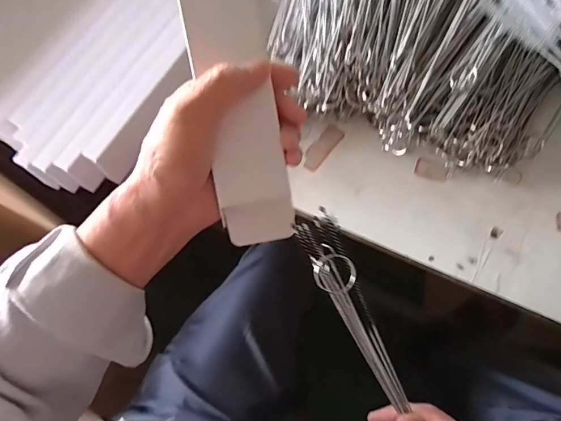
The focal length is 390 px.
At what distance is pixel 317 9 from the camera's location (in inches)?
17.71

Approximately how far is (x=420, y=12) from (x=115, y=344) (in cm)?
42.4

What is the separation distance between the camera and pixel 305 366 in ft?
1.75

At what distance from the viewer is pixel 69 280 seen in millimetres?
276

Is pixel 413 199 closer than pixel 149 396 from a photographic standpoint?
Yes

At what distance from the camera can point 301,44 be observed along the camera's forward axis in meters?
0.44

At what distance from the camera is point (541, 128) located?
42.1 centimetres

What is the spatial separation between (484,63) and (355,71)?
0.13 metres

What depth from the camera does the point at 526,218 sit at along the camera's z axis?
39.8cm

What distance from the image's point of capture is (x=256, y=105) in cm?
27.5

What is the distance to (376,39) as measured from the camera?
1.402ft

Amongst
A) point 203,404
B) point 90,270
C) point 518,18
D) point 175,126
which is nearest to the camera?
point 175,126

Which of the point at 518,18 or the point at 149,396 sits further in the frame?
the point at 149,396

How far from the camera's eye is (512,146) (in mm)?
411

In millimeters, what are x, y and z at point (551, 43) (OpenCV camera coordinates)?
(257, -155, 369)

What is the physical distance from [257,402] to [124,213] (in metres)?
0.30

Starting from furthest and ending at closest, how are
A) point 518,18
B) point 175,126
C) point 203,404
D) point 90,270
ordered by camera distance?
point 203,404 → point 518,18 → point 90,270 → point 175,126

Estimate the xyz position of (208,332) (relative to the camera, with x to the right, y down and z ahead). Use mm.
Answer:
(-94, 164, 516)

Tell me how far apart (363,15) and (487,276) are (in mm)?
300

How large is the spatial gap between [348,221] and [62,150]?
0.30 m

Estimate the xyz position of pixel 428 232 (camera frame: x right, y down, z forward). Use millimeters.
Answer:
(159, 24, 405)

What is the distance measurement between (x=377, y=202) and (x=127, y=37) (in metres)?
0.33
